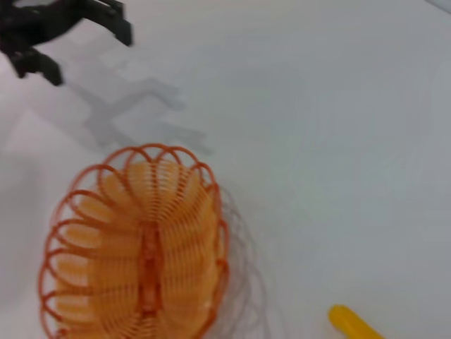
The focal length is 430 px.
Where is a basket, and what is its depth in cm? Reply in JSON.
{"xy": [135, 268], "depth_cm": 31.8}
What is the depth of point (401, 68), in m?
0.44
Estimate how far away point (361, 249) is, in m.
0.30
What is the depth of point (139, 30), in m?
0.59
